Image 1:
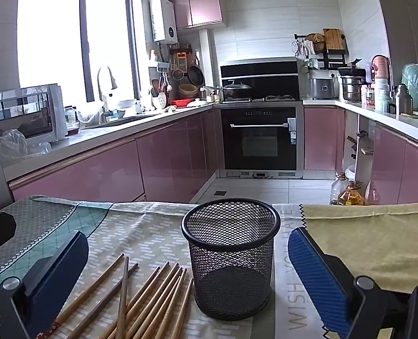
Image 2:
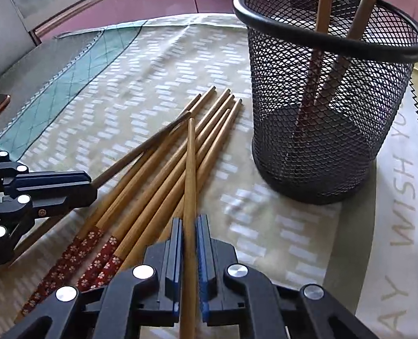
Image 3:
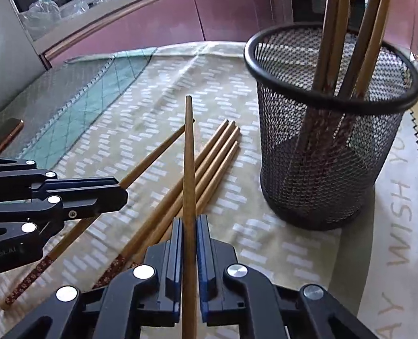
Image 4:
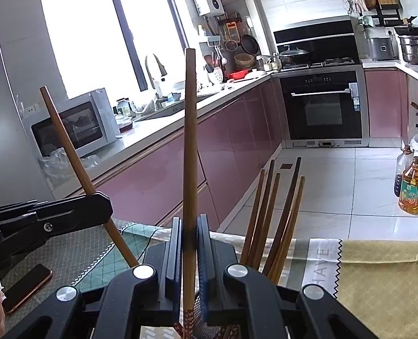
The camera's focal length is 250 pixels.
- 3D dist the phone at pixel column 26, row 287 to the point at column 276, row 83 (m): 2.338
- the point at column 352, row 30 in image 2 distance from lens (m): 0.094
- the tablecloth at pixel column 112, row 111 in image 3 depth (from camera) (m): 0.273
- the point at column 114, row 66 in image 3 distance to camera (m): 0.353
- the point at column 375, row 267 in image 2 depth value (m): 0.101
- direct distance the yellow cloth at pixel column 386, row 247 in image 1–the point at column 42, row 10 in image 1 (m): 1.983
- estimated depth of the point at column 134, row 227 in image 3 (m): 0.167
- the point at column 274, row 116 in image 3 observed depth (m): 0.105
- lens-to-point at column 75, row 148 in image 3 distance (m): 0.242
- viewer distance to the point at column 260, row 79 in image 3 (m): 0.092
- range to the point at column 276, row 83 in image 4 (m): 2.182
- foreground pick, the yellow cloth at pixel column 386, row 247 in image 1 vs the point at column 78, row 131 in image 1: yellow cloth at pixel column 386, row 247 in image 1
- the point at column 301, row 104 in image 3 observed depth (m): 0.082
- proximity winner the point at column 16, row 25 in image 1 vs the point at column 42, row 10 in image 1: point at column 16, row 25 in image 1
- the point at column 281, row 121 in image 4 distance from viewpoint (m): 2.339
